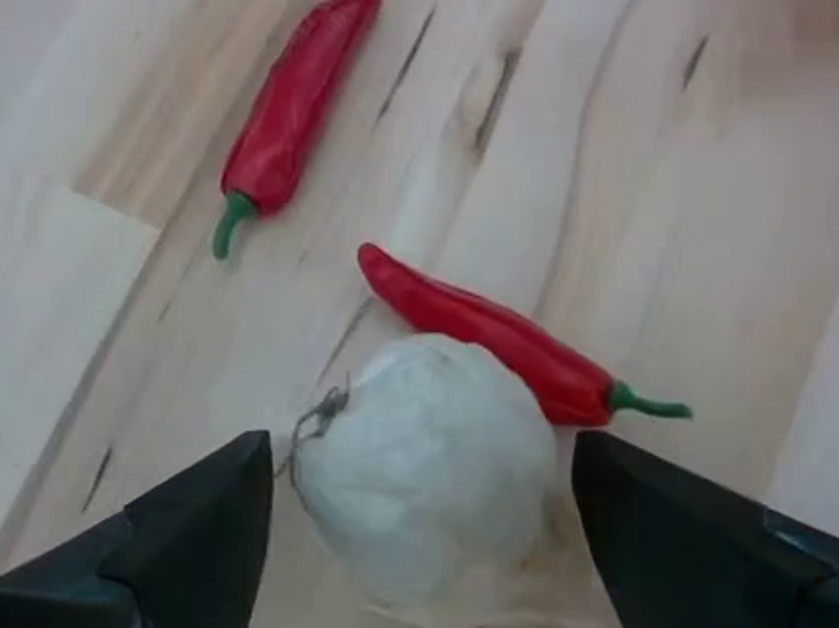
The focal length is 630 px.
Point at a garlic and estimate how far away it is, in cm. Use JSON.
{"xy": [430, 480], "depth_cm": 8.7}
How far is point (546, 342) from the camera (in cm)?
11.2
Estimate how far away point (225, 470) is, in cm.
8.9
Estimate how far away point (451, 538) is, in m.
0.088
